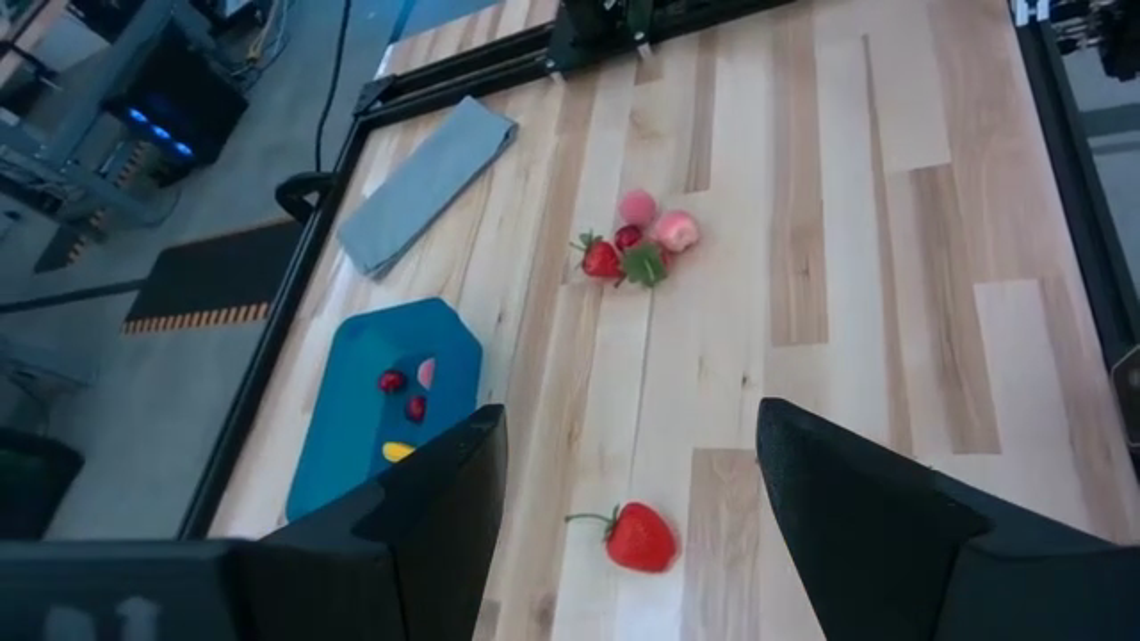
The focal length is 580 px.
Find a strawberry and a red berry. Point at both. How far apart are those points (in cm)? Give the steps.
Strawberry: at (638, 535), depth ≈ 36.1 cm
Red berry: at (389, 383), depth ≈ 53.4 cm
Gap across the image ≈ 22.6 cm
Depth gap = 53.4 - 36.1 = 17.3 cm
Distance = sqrt(gap across the image^2 + depth gap^2) = sqrt(22.6^2 + 17.3^2) = 28.5 cm
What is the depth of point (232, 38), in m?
3.842
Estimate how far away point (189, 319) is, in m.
2.515
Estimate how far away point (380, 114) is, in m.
0.783
